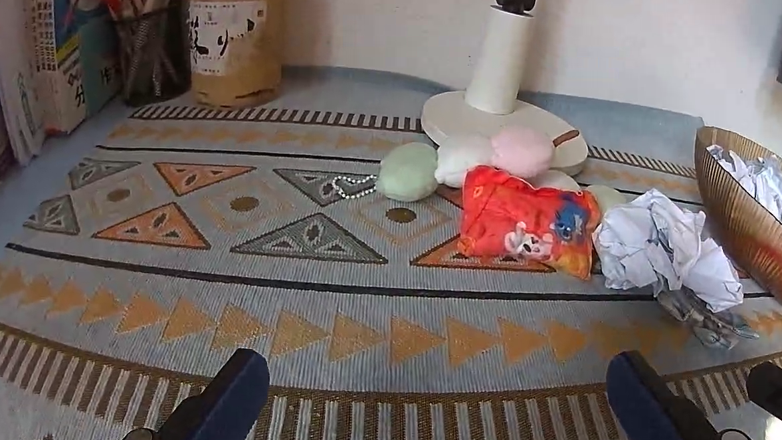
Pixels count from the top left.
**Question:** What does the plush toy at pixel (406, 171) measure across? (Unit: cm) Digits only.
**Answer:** 3.5

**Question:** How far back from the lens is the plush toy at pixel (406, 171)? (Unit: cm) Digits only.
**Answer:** 24.7

